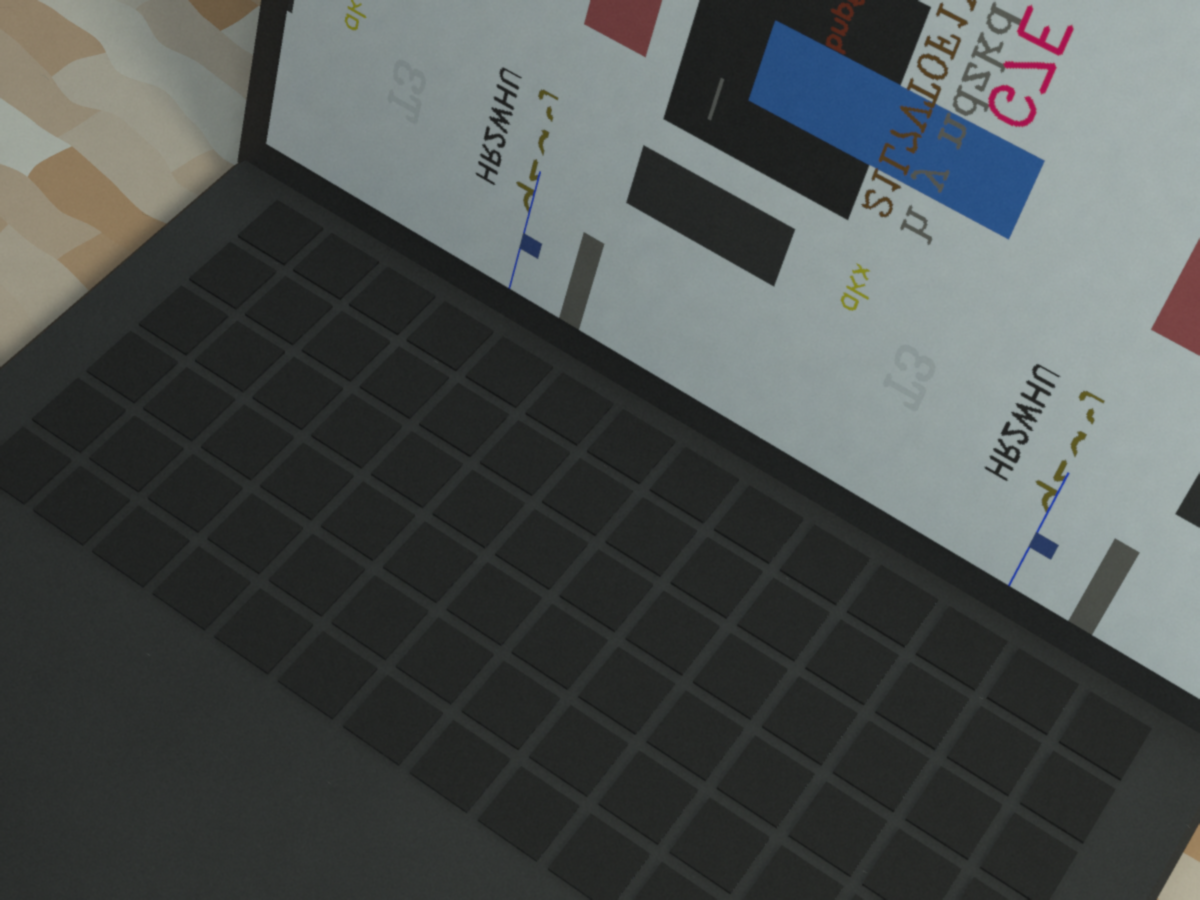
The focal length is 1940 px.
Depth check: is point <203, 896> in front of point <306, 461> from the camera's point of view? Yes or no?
yes
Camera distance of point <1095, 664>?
~45.6 cm
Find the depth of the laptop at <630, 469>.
~48.0 cm
